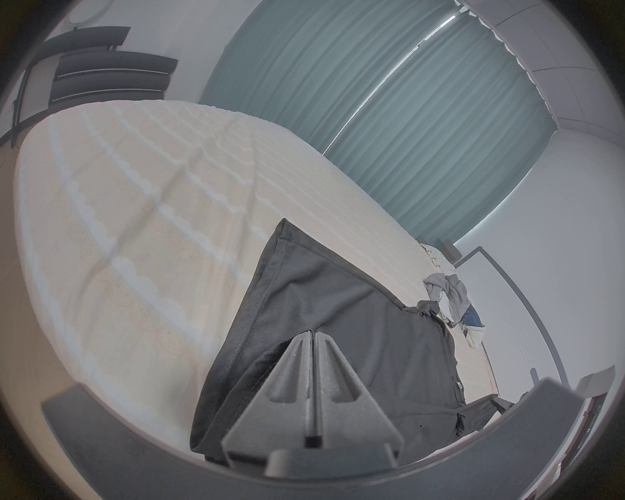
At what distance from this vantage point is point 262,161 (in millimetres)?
393

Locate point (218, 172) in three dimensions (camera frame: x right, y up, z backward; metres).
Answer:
(-0.160, 0.135, -0.252)

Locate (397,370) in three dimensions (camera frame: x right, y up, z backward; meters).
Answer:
(0.131, -0.183, -0.207)

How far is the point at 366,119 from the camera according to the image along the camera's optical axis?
1203 mm

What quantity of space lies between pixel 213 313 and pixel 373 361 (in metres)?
0.199

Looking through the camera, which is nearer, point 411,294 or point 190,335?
point 190,335

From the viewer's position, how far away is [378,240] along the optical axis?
0.558 meters

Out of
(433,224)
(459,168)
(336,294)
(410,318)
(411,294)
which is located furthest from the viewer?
(433,224)

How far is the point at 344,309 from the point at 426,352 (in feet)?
0.847

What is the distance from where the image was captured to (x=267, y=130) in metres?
0.670

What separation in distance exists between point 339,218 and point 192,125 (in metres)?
0.456

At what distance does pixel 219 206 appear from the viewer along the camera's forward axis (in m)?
0.209

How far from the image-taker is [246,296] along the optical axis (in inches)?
6.16

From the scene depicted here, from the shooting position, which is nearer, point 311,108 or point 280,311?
point 280,311

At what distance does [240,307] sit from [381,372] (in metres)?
0.200

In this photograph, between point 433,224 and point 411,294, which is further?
point 433,224

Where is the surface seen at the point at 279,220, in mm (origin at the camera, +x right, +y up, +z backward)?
(-53, 49, -275)

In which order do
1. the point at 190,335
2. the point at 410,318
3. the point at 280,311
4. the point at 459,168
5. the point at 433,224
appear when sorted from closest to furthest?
the point at 190,335 → the point at 280,311 → the point at 410,318 → the point at 459,168 → the point at 433,224

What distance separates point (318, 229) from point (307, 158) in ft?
1.789

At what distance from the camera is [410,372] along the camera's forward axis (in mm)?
219

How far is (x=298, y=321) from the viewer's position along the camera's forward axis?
16.8 cm

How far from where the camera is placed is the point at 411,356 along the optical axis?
0.250 m

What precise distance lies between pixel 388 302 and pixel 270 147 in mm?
577
